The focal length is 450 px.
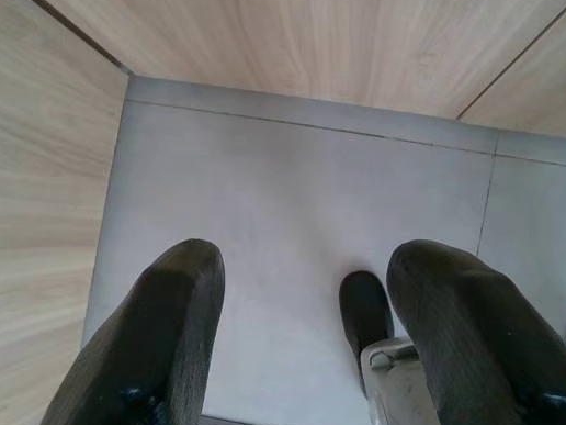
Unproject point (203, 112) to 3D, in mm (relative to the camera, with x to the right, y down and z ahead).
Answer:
(-125, -156, 693)

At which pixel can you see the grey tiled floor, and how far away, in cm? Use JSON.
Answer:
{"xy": [290, 186], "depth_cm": 67.8}

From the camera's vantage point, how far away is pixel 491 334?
0.063 m

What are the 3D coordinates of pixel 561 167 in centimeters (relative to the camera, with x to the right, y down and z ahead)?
(40.0, -6.5, 63.5)

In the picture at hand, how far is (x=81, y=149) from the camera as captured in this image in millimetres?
601

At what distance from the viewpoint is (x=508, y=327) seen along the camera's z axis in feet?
0.207

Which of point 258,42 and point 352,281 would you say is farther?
point 352,281

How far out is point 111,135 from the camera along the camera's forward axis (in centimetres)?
66.1

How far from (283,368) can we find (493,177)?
16.63 inches

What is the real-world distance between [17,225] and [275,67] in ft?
1.217

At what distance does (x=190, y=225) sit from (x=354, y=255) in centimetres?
25.9

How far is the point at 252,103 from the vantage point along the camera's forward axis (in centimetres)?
68.5

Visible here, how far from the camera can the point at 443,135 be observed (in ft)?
2.143

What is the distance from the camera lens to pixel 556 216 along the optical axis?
635mm

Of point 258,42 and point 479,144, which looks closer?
point 258,42

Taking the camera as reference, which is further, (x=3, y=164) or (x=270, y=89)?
(x=270, y=89)

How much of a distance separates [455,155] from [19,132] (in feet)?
1.872

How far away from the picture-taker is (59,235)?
1.980 ft
